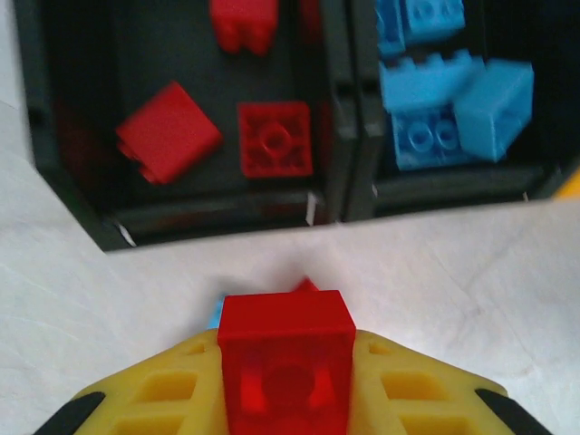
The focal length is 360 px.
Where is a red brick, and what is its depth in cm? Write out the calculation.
Pixel: (285, 317)
Edges: (222, 357), (352, 357)
Apparent size = 352 - 222 = 130 px
Physical size ≈ 2.8 cm
Depth = focal length * physical size / apparent size = 360 * 2.8 / 130 = 7.8 cm
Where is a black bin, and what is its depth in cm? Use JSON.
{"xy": [218, 222], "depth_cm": 17.8}
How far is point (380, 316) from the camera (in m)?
0.22
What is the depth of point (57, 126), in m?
0.13
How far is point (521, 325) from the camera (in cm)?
23.2
